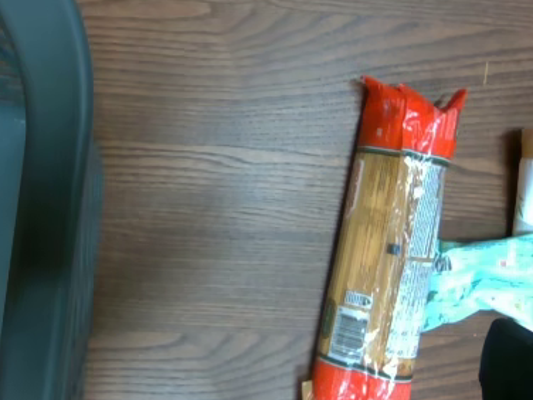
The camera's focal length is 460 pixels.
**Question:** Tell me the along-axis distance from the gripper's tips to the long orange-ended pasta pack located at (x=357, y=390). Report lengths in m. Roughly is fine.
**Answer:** 0.19 m

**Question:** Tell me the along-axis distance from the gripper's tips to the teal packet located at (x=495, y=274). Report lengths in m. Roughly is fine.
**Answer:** 0.24 m

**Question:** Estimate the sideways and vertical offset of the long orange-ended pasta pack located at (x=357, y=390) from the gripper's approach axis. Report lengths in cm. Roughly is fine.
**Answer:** 10 cm right; 25 cm down

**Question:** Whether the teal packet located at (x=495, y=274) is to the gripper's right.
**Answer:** yes

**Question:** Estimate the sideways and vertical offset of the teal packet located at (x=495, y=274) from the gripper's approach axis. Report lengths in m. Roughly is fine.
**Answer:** 0.22 m right; 0.17 m down

